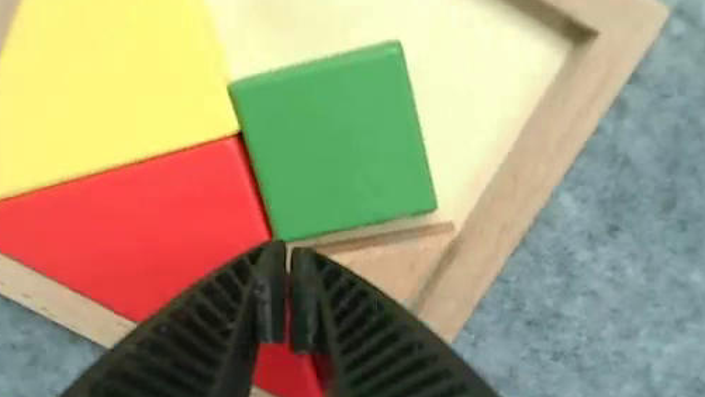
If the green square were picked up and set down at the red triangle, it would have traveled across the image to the left.
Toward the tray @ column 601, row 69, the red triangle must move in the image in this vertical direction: up.
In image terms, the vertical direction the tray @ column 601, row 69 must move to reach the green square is down.
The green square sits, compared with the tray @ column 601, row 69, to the left in the photo.
